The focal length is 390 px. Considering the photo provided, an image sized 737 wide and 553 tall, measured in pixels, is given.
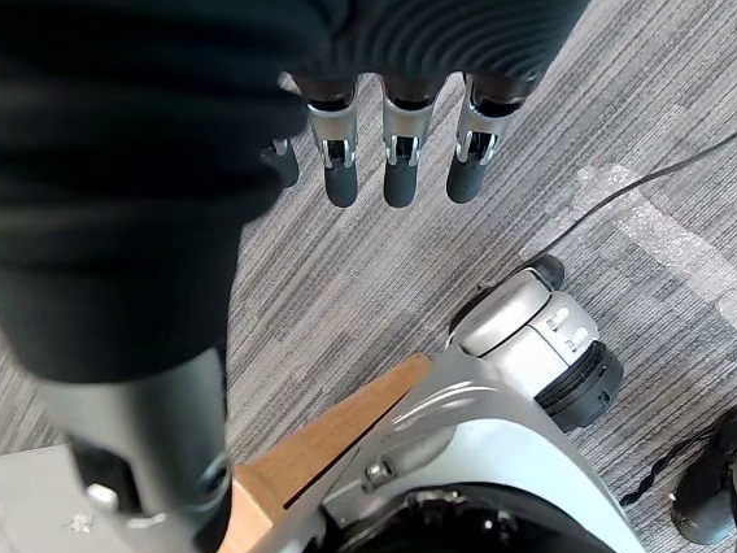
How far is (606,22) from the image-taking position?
0.606m

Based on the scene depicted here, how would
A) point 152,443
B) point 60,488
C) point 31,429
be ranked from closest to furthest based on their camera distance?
point 152,443
point 60,488
point 31,429

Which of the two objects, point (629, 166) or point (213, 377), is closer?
point (213, 377)

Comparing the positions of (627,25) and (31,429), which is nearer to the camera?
(627,25)

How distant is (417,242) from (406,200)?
0.529m

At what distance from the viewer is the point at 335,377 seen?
2.604 ft

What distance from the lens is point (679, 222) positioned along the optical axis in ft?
1.925

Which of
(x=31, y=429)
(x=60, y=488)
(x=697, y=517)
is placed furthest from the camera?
(x=31, y=429)

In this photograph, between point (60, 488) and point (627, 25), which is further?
point (60, 488)

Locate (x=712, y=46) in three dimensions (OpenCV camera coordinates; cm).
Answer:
(49.7, -33.3, 56.1)

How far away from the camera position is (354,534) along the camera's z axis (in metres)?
0.107

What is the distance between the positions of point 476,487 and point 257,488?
0.204 meters

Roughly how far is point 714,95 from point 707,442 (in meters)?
0.510

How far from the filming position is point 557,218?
643 millimetres

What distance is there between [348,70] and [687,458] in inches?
30.45

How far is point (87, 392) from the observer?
0.055 meters

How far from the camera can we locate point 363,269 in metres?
0.760

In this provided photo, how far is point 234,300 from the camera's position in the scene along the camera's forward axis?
86.7 centimetres

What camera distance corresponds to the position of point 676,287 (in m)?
0.590

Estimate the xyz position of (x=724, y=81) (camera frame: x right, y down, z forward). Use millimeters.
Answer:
(512, -281, 559)

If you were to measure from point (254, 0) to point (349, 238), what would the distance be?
2.368 ft

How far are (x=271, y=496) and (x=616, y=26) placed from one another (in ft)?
2.531

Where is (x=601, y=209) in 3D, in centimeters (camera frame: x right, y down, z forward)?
(36.8, -10.5, 62.1)
